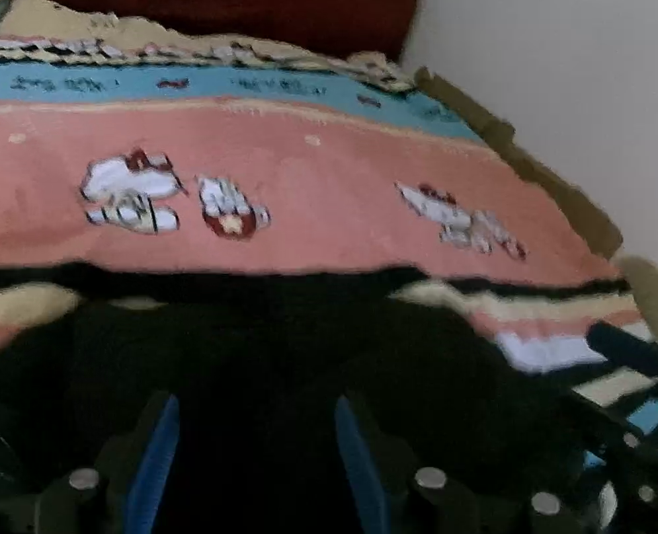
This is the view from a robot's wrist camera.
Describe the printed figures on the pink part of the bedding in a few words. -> White cartoon characters with red accents
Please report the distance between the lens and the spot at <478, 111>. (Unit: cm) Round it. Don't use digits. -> one hundred twenty-one centimetres
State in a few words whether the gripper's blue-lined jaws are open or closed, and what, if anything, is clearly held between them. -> Open, with nothing clearly held
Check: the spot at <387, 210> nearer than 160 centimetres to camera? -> yes
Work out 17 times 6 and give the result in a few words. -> It is 102
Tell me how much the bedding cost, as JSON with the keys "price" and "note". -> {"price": null, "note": "The photo doesn't show what the bedding cost, so I can't tell."}
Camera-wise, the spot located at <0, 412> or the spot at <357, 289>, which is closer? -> the spot located at <0, 412>
